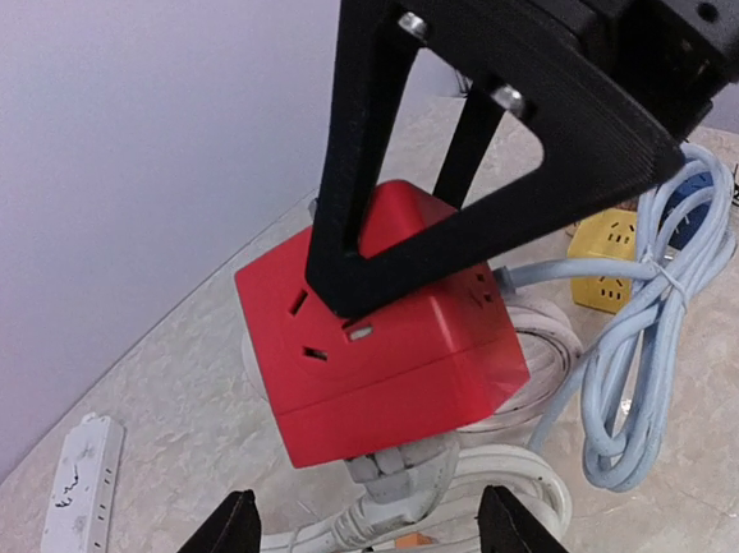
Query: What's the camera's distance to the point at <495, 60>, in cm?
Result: 6.2 centimetres.
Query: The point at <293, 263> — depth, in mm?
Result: 118 millimetres.
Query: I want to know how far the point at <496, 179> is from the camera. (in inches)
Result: 19.9 inches.
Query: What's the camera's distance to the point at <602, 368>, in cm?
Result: 14.4 centimetres.
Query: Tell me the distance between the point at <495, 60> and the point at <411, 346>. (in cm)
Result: 6.3 centimetres.
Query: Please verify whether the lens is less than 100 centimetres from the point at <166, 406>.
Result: Yes.
